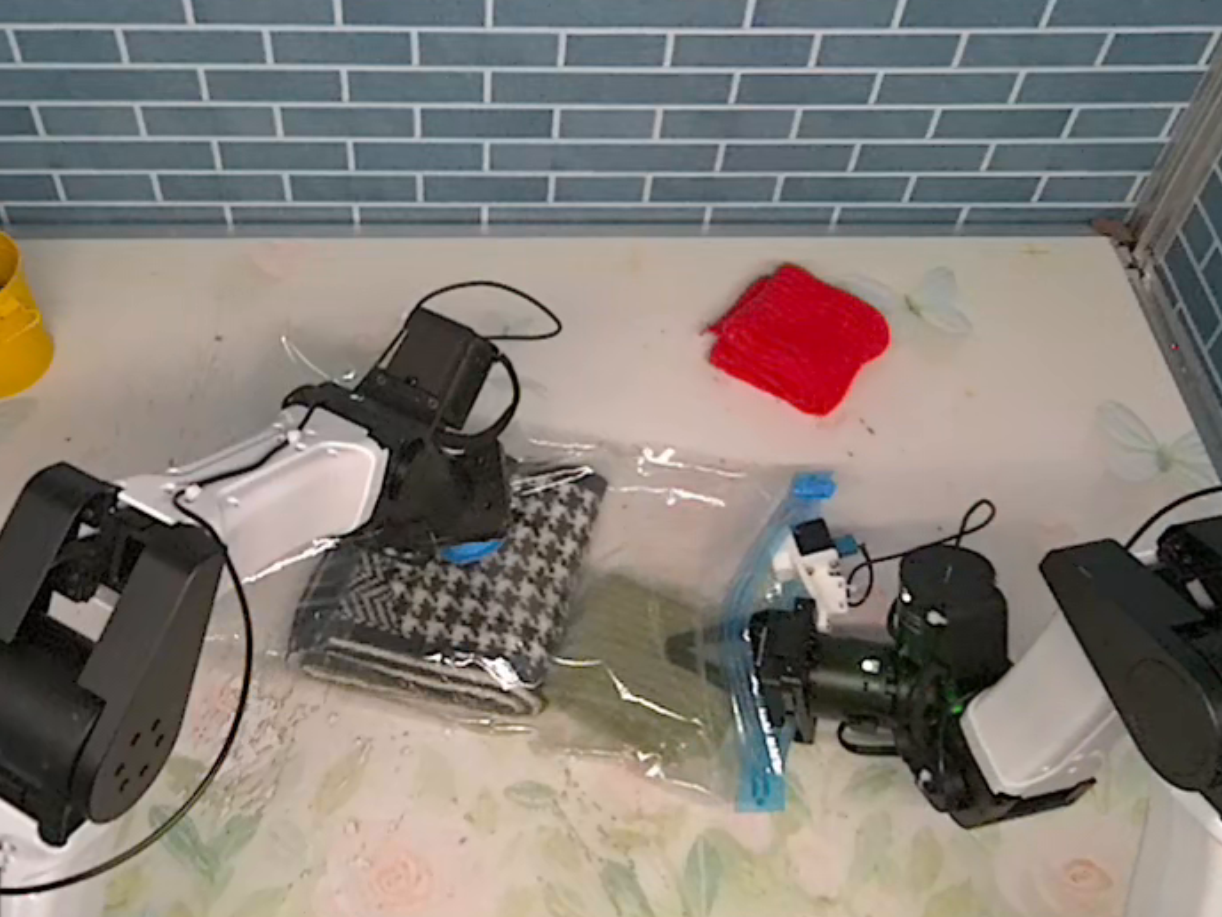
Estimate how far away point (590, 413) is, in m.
1.100
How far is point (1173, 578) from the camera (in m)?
0.636
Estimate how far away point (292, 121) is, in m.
1.171
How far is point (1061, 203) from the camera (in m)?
1.261
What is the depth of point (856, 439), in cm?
109.0
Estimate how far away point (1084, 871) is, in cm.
86.5
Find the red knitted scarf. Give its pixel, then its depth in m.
(796, 336), 1.102 m
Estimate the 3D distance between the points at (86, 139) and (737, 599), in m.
0.704
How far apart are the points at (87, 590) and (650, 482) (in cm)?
54.6
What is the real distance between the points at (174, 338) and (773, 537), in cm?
54.5
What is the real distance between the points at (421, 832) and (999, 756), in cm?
37.2
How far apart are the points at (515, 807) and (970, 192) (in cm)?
73.6
